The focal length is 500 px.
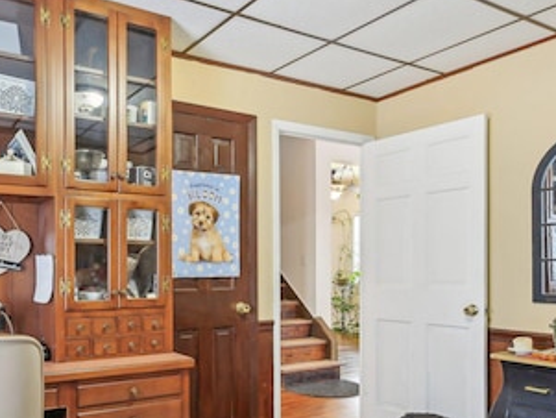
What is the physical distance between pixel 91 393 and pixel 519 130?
293 cm

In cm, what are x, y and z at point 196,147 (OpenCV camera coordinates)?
(-53, -38, 313)

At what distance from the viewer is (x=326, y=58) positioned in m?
3.35

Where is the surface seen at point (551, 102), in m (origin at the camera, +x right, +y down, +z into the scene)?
(1.51, -0.58, 3.33)

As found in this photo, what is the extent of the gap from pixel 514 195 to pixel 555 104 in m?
0.54

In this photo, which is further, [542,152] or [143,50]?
[542,152]

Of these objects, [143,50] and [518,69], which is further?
[518,69]

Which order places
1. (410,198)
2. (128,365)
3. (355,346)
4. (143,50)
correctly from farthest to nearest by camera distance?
(355,346) > (410,198) > (143,50) > (128,365)

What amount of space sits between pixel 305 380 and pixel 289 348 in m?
0.42

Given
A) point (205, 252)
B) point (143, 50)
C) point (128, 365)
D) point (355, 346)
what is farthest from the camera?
point (355, 346)

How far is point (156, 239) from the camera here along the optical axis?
97.3 inches

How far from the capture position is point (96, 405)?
1.97m

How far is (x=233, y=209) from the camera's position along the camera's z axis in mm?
3255

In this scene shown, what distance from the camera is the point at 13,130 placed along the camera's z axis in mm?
2171

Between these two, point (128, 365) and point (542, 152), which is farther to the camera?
point (542, 152)

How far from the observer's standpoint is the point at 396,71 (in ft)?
12.0

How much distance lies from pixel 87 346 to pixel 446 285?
233 cm

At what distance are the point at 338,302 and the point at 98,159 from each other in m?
6.64

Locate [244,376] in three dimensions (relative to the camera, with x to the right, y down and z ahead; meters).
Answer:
(-0.23, 1.10, 3.18)

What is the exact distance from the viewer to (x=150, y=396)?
2.15 meters

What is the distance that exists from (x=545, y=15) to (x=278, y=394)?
2640mm

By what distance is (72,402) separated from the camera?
6.26 feet

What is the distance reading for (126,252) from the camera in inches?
92.7
